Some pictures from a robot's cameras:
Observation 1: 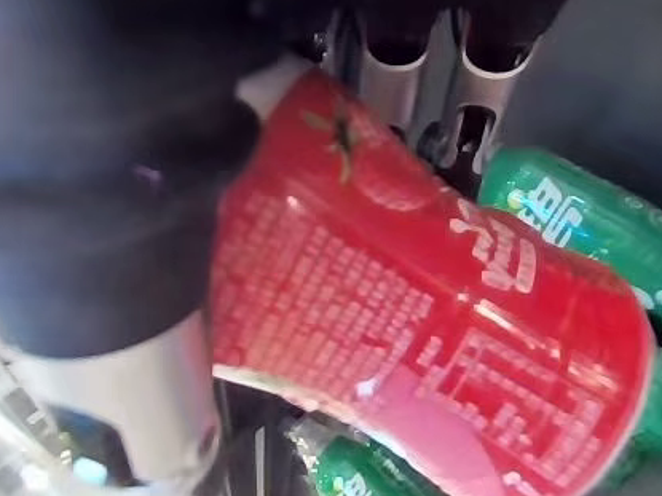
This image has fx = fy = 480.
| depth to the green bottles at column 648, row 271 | 20.9 cm. |
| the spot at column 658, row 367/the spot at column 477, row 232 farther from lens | The spot at column 658, row 367. |
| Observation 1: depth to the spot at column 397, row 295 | 8.0 cm. |
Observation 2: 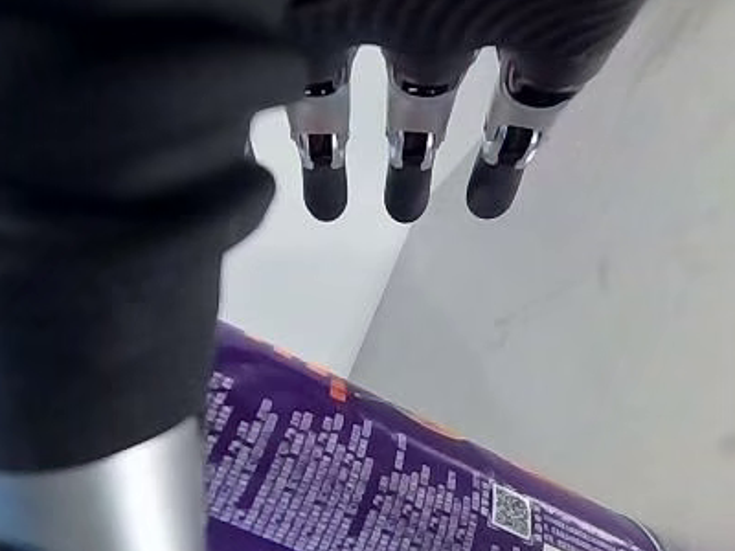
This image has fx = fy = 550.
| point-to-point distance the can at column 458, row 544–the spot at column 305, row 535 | 3.7 cm. |
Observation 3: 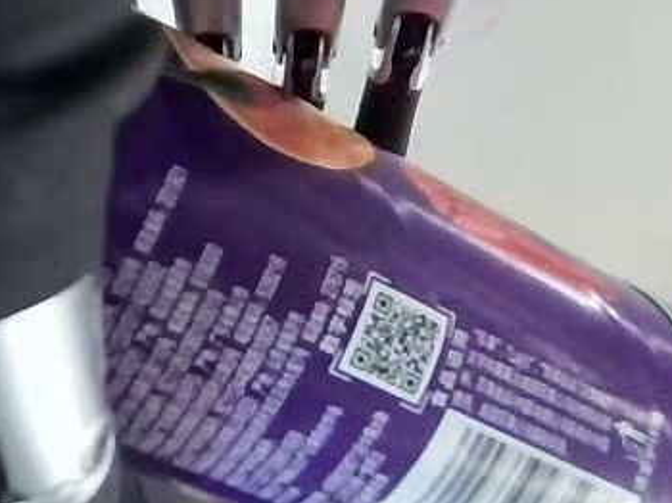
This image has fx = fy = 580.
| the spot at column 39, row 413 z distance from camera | 6.3 cm. |
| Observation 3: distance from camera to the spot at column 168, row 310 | 8.3 cm. |
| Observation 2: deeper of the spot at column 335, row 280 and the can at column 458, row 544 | The spot at column 335, row 280. |
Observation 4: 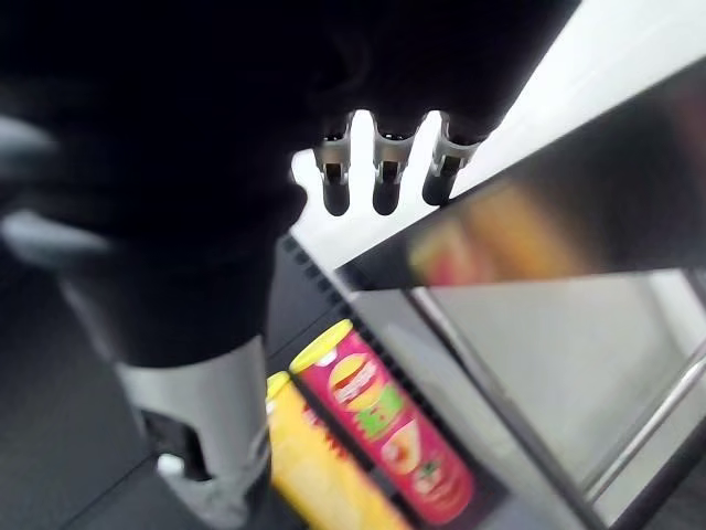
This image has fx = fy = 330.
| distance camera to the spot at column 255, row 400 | 9.2 cm. |
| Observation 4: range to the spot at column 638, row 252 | 8.8 cm. |
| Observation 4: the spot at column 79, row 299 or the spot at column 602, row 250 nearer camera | The spot at column 79, row 299. |
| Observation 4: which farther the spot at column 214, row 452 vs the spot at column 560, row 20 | The spot at column 214, row 452. |
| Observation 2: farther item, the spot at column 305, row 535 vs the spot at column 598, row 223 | The spot at column 598, row 223. |
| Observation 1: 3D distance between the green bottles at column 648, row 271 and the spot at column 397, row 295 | 17.9 cm. |
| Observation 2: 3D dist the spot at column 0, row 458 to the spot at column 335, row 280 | 67.1 cm. |
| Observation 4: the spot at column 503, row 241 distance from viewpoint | 11.9 cm. |
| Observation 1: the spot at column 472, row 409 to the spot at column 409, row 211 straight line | 3.8 cm. |
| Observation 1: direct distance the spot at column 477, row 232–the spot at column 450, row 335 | 1.9 cm. |
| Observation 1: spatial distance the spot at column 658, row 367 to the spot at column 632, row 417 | 14.6 cm. |
